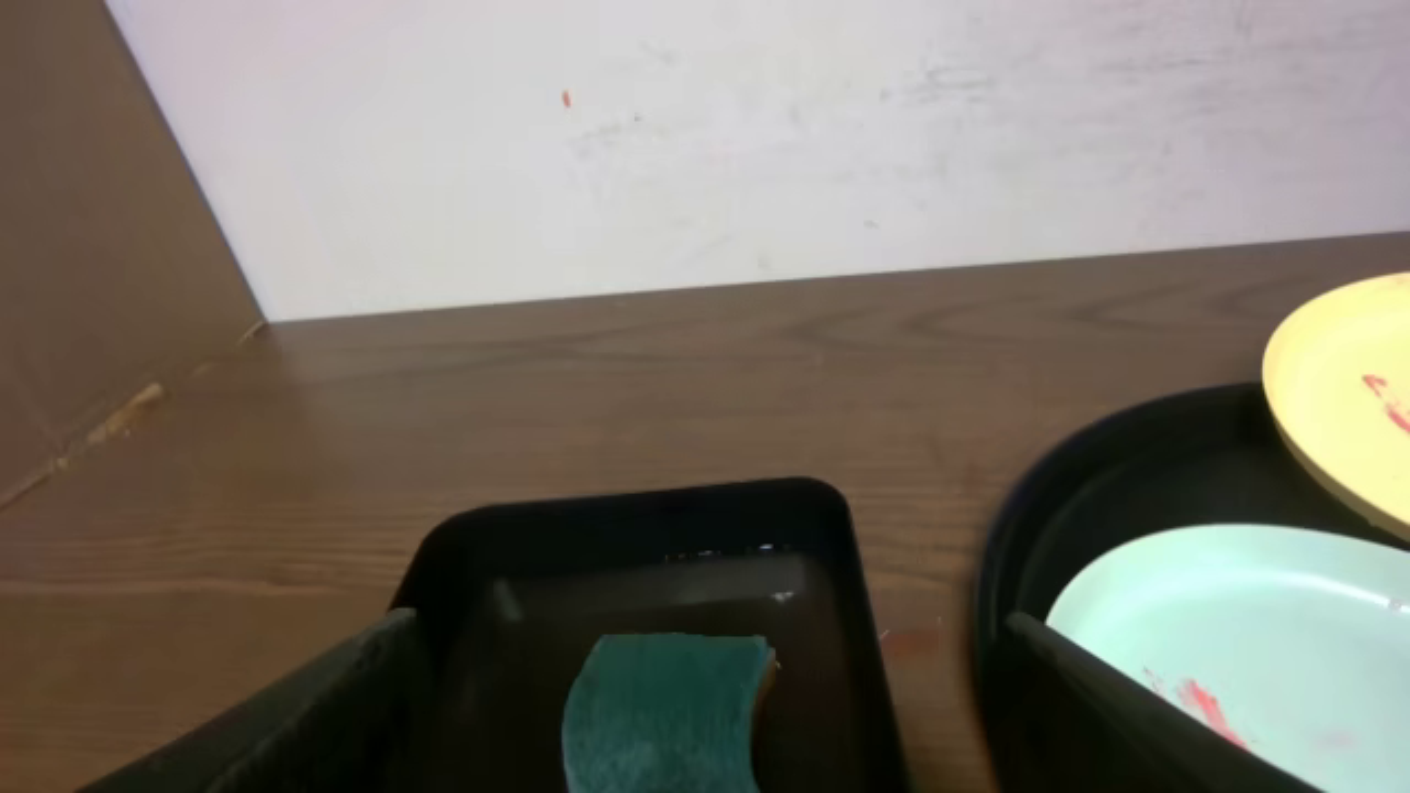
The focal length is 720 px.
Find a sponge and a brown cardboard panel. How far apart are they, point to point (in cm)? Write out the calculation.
Sponge: pixel (668, 710), depth ≈ 24.0 cm
Brown cardboard panel: pixel (100, 243), depth ≈ 54.5 cm
Gap across the image ≈ 50.9 cm
Depth gap = 54.5 - 24.0 = 30.5 cm
Total distance = √(gap across the image² + depth gap²) = √(50.9² + 30.5²) = 59.3 cm
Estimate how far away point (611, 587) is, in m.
0.334
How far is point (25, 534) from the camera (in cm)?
44.5
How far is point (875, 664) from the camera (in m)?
0.262
